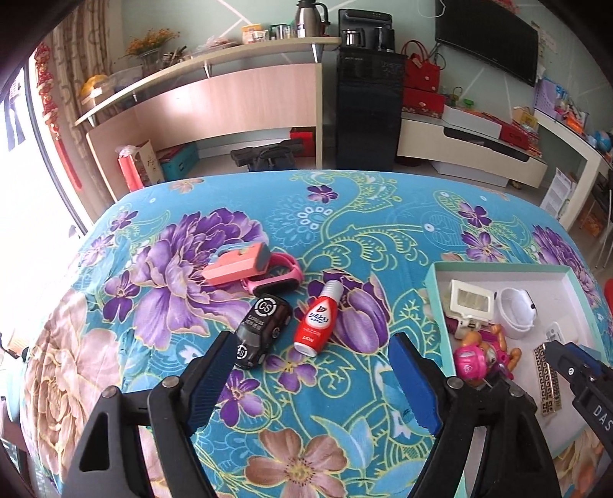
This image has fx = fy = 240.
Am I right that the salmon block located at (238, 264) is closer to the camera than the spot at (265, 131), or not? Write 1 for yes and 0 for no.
1
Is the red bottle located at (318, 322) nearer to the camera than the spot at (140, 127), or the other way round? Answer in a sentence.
Comparing the spot at (140, 127) and the red bottle located at (318, 322), the smaller distance from the camera belongs to the red bottle located at (318, 322).
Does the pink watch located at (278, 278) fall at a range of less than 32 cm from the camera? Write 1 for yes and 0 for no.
1
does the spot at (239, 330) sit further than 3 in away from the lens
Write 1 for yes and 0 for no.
1
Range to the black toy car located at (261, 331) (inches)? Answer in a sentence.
The black toy car located at (261, 331) has a depth from the camera of 7.0 in.
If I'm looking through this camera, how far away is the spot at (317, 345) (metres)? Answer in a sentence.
The camera sees the spot at (317, 345) at a depth of 0.183 m.
